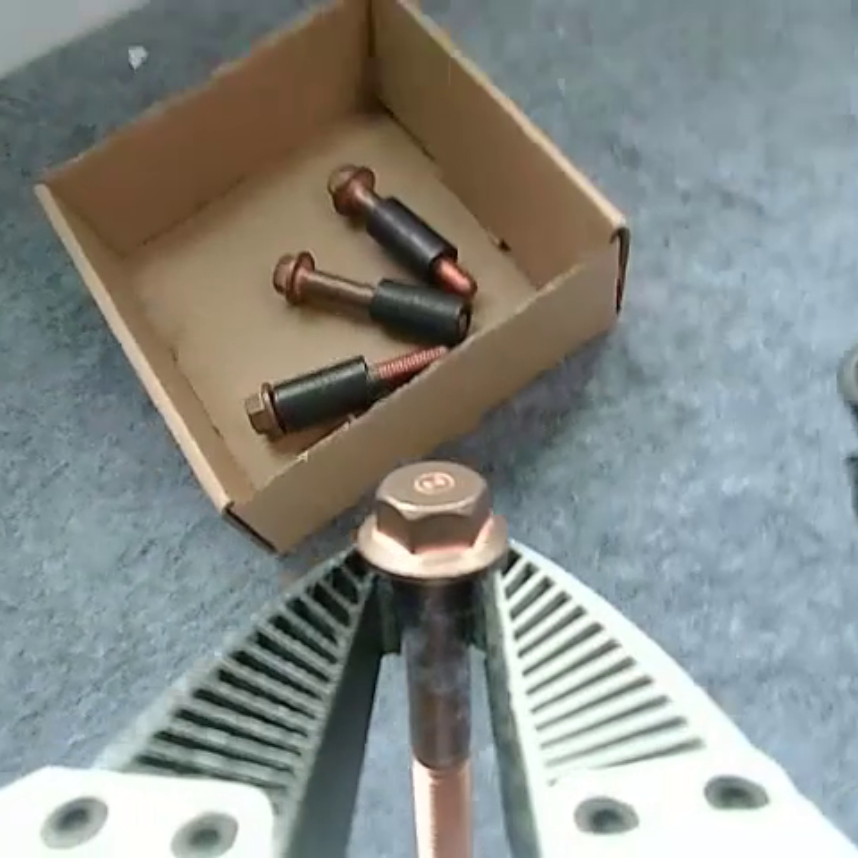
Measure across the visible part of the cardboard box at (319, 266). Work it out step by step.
Physical size ≈ 15.2 cm
Edges: (140, 378), (538, 131)
Size in the image = sqrt((538 - 140)^2 + (378 - 131)^2) = 468 px
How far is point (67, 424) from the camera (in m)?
0.314
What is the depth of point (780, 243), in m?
0.301
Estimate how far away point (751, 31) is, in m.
0.338
